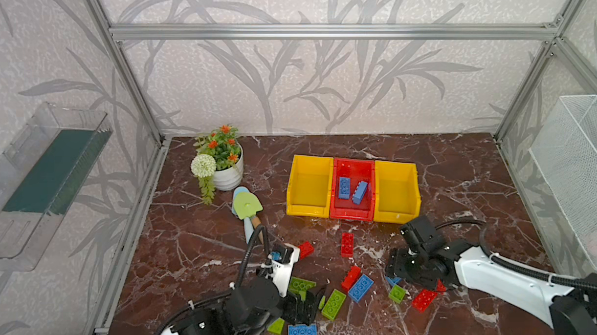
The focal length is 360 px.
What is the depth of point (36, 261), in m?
0.589
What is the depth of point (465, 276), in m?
0.611
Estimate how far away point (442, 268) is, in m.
0.644
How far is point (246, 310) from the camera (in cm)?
54.2
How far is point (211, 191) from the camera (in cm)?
96.9
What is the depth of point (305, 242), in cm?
97.4
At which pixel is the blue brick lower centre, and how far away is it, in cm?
(358, 292), 87.2 cm
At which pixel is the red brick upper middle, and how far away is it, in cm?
(347, 238), 97.5 cm
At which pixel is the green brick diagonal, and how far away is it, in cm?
(335, 303), 85.1 cm
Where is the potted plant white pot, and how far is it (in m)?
(217, 165), 0.981 m
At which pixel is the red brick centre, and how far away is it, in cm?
(355, 272), 90.7 cm
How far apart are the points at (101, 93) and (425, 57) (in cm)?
90.5
